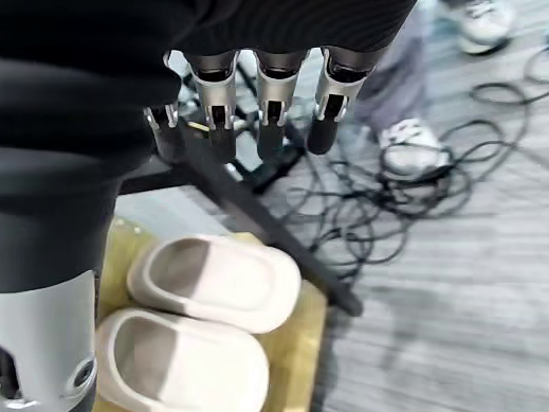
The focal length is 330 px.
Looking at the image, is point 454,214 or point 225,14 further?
point 454,214

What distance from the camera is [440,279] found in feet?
2.23

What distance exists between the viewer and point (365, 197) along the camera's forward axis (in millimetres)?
883

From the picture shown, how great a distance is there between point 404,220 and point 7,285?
80.3 cm

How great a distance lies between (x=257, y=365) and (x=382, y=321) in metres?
0.37

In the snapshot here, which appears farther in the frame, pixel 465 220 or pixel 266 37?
pixel 465 220

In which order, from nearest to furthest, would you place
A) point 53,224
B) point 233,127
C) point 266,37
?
point 53,224 < point 266,37 < point 233,127

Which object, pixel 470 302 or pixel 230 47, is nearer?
pixel 230 47

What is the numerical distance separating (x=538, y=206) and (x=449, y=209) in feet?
0.48

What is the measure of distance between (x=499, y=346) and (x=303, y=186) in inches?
24.57

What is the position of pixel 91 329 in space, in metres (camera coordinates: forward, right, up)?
(0.083, -0.047, -0.032)

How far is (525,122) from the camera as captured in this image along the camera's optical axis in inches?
29.46

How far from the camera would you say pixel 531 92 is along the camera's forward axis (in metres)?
0.78

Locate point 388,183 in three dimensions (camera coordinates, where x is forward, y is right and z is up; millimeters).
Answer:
(861, 285, 55)

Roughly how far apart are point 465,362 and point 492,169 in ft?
1.29

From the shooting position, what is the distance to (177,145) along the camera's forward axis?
15.6 centimetres

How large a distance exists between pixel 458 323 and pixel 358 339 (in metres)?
0.19

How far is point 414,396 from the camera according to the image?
1.990ft

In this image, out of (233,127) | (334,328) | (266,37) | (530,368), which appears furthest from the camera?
(334,328)

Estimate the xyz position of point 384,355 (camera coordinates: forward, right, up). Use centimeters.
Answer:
(66.5, 21.5, -29.3)

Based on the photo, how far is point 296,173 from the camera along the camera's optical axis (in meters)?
1.10

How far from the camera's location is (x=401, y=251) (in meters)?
0.75

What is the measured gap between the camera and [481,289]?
2.079ft
